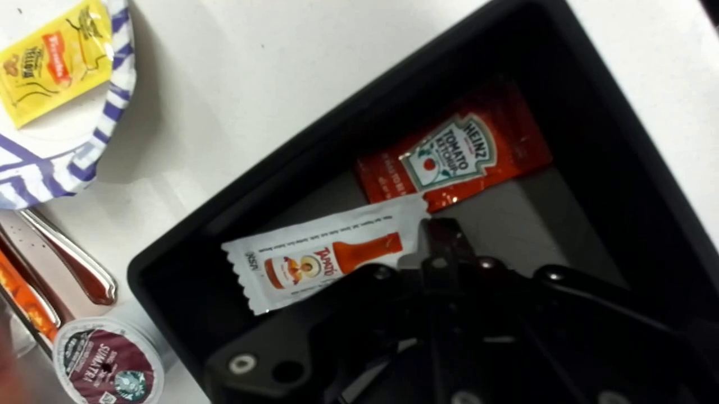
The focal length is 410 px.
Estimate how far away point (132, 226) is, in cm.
20.8
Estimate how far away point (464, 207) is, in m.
0.172
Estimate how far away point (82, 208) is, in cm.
21.1
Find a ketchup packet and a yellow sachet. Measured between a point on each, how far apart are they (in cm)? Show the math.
Ketchup packet: at (480, 146), depth ≈ 15.9 cm
Yellow sachet: at (58, 60), depth ≈ 18.5 cm
Gap in the image plane ≈ 18.6 cm
Depth gap = 18.5 − 15.9 = 2.6 cm
Distance = √(gap in the image plane² + depth gap²) = √(18.6² + 2.6²) = 18.8 cm
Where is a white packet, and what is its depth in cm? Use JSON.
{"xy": [290, 260], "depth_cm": 17.8}
